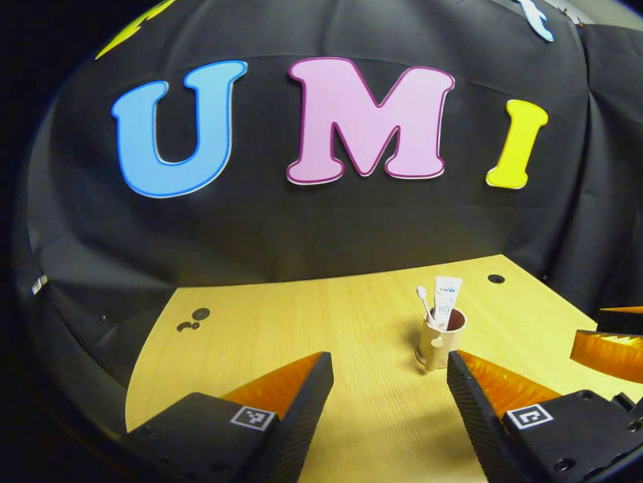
the wooden desktop @ (x=263, y=334) observed depth: 52.1 cm.
viewer distance to the point at (x=425, y=344): 37.7 cm.
lens-to-beige cup @ (x=441, y=343) distance: 34.4 cm.
Euclidean distance the wooden desktop @ (x=263, y=334) to the beige cup @ (x=441, y=343): 37.1 cm.
Euclidean distance the point at (x=519, y=242) to the point at (x=425, y=344): 60.4 cm.
depth at the point at (x=370, y=400): 33.7 cm.
the point at (x=564, y=401) ↔ the point at (x=370, y=400) distance: 37.6 cm.
range to the point at (x=519, y=242): 66.5 cm.
